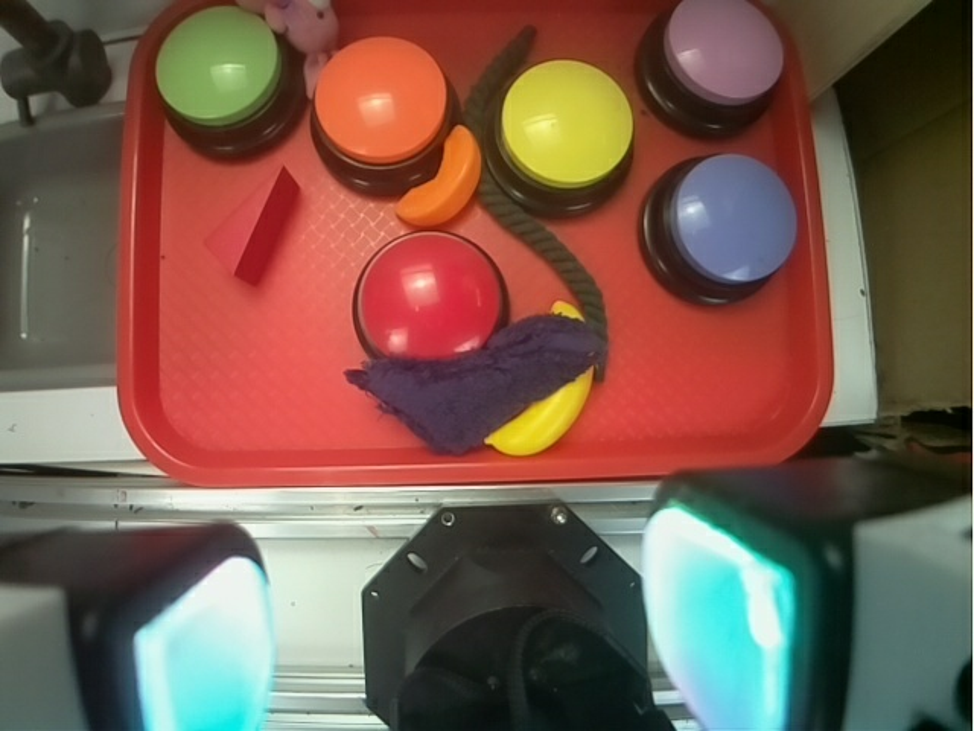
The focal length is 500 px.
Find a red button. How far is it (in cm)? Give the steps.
Position in the image: (429, 294)
Edges: (356, 294), (504, 294)
Size in pixels = 504 - 356 = 148 px
Physical size: about 7.7 cm
Depth = focal length * physical size / size in pixels = 500 * 7.7 / 148 = 26.0 cm
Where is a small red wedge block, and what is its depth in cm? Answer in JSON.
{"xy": [256, 227], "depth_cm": 26.5}
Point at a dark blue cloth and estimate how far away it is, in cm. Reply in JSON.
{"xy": [474, 381], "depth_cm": 24.5}
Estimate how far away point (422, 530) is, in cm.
25.8
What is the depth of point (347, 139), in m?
0.26
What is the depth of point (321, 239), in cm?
29.1
